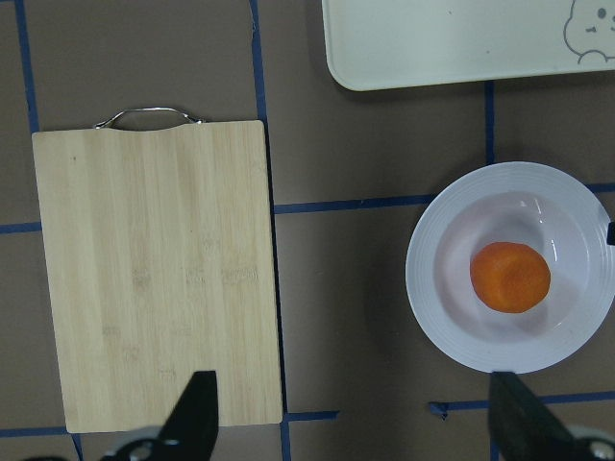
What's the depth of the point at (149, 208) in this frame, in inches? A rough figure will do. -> approximately 19 inches
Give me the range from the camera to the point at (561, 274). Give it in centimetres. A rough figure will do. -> approximately 48 centimetres
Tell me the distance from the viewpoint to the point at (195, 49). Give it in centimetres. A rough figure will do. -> approximately 46 centimetres
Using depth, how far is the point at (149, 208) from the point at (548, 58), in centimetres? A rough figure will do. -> approximately 45 centimetres
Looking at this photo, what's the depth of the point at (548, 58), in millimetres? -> approximately 466 millimetres
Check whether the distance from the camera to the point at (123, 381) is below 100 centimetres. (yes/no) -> yes
